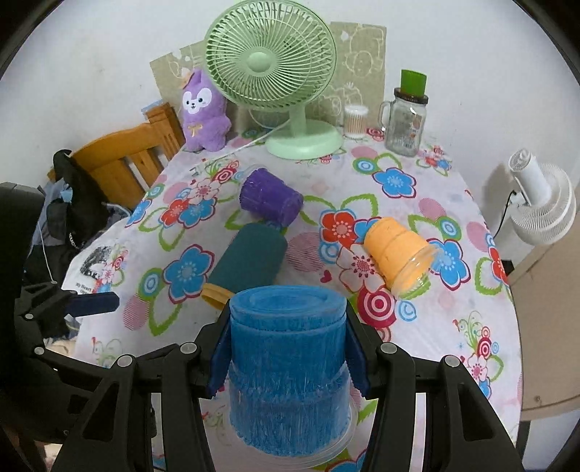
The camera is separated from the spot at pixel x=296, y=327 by 7.9 centimeters.
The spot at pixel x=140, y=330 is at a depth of 25.3 centimeters.
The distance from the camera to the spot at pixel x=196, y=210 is 37.8 centimeters.
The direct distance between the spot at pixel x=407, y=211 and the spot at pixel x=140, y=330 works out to 44.3 centimeters.
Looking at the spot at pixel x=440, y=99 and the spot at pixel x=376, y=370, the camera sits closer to the spot at pixel x=376, y=370.
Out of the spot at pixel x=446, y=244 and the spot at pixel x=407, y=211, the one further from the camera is the spot at pixel x=407, y=211.
